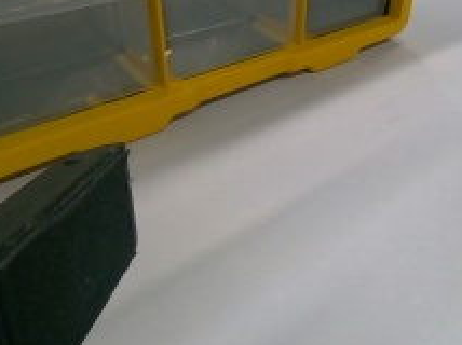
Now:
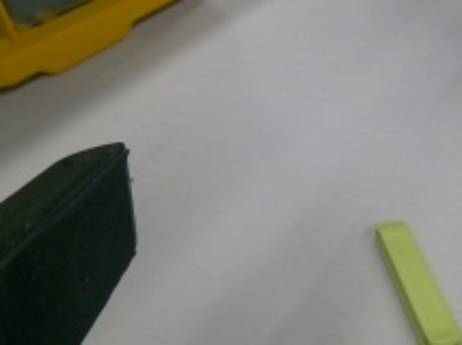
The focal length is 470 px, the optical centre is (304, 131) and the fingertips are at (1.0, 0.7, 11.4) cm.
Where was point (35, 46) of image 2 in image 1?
[311, 50]
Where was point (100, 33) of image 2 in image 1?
[342, 51]
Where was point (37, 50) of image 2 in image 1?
[311, 53]
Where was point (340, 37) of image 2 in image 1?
out of view
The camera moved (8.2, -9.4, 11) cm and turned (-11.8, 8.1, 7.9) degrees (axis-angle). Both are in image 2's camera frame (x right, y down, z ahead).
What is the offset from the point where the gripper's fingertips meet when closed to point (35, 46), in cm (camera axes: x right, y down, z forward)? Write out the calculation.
In image 1: (311, 50)
Lens distortion: small
Corrected for the turn = (311, 50) rotated by (11.8, -8.1, -7.9) degrees = (224, -52)
Shift in x = 224 - 35 = 189 px
Pixels from centre = 224 - 304 = -80 px
Depth = (focal length × move right - pixels from centre × move ahead) / shift = (470 × 8.2 - (-80) × 11) / 189 = (3854 - (-880)) / 189 = 4734 / 189 = 25.0 cm
Right of the camera = (x - centre x) × depth / focal length = (35 - 304) × 25.0 / 470 = -14.3 cm
Down from the camera = (y - centre y) × depth / focal length = (46 - 131) × 25.0 / 470 = -4.5 cm
Offset = (right, down, depth) - fingertips = (-14.3, -4.5, 25.0) - (1.0, 0.7, 11.4) = (-15.3, -5.2, 13.6) cm
Between the fingers? no
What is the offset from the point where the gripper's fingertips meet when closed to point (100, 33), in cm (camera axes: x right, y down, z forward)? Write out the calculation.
In image 1: (342, 51)
Lens distortion: small
Corrected for the turn = (342, 51) rotated by (11.8, -8.1, -7.9) degrees = (257, -54)
Shift in x = 257 - 100 = 157 px
Pixels from centre = 257 - 304 = -47 px
Depth = (focal length × move right - pixels from centre × move ahead) / shift = (470 × 8.2 - (-47) × 11) / 157 = (3854 - (-517)) / 157 = 4371 / 157 = 27.8 cm
Right of the camera ≈ -12.2 cm
Down from the camera ≈ -5.9 cm
Offset = (right, down, depth) - fingertips = (-12.2, -5.9, 27.8) - (1.0, 0.7, 11.4) = (-13.2, -6.6, 16.4) cm
Between the fingers? no
